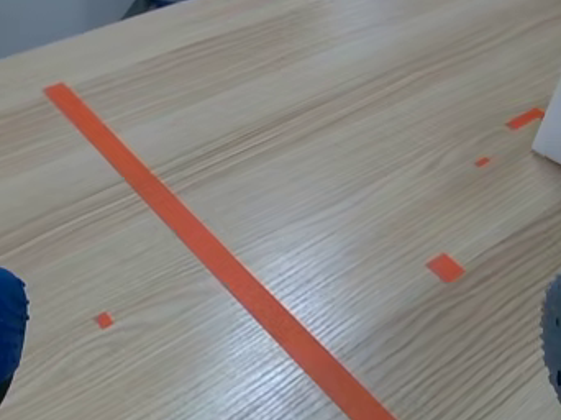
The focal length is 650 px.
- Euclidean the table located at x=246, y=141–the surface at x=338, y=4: 24.3 cm
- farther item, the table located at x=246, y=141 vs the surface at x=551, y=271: The table located at x=246, y=141
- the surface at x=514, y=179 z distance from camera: 49.2 cm
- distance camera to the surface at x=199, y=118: 51.4 cm
